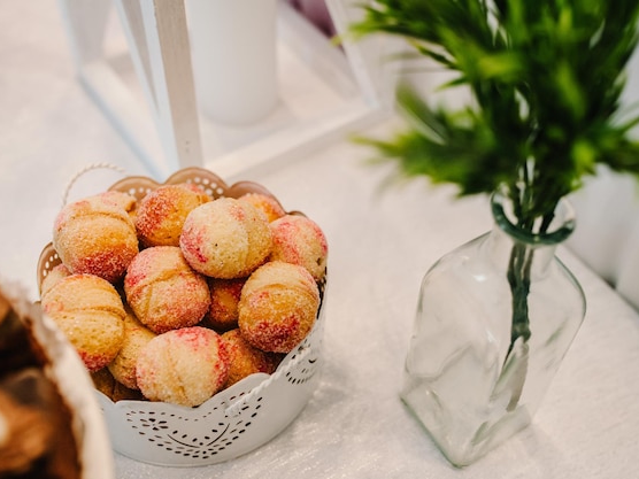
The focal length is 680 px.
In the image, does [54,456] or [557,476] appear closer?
[54,456]

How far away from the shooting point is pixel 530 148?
0.35 metres

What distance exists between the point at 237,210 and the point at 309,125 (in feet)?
1.34

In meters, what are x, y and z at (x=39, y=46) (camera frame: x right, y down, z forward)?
(-0.45, -0.31, 1.09)

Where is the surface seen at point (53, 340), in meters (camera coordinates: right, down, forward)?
(-0.14, 0.05, 0.35)

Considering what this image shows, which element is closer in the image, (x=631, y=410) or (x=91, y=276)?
(x=91, y=276)

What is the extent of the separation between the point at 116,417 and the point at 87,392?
228 millimetres

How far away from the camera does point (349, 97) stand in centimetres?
103

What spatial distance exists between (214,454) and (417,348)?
0.21 metres

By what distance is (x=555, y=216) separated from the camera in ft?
1.58

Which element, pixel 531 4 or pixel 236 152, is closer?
pixel 531 4

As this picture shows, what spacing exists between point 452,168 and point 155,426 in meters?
0.35

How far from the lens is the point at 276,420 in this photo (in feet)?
2.07

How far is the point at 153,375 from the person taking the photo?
0.52m

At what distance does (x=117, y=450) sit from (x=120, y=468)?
0.05 feet

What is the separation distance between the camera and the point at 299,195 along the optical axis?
89cm

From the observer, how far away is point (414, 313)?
765 mm

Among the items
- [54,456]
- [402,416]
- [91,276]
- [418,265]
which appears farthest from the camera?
[418,265]

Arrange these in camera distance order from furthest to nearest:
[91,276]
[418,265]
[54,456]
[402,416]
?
[418,265] > [402,416] > [91,276] > [54,456]

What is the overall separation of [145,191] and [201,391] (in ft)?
0.82

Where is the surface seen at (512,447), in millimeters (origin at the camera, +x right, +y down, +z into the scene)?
(187, 202, 655)

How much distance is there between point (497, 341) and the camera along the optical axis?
21.8 inches

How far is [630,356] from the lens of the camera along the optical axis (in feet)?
2.39
